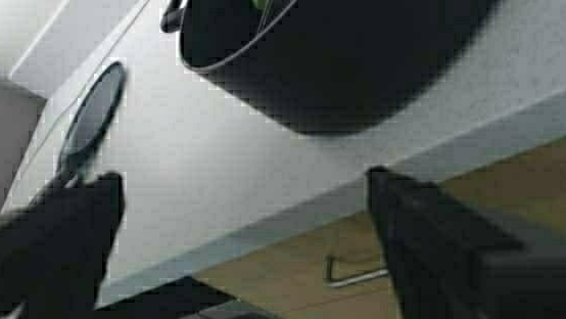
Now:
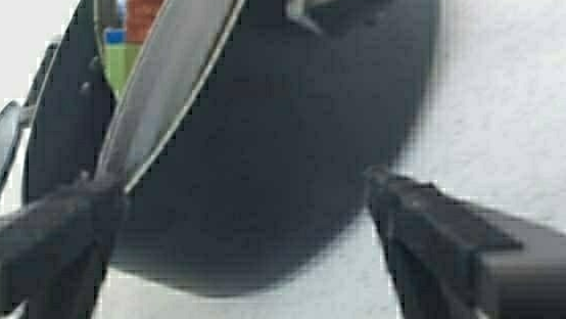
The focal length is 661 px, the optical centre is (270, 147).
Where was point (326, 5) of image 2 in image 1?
out of view
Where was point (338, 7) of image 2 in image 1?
out of view
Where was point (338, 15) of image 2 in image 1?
out of view
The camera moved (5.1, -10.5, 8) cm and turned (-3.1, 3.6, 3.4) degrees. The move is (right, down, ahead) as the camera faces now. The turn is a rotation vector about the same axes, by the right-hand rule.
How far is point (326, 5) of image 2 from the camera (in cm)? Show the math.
In image 1: out of view, so can't triangulate
Depth: about 20.5 cm
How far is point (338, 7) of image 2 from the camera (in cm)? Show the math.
In image 1: out of view, so can't triangulate
Depth: about 20.1 cm
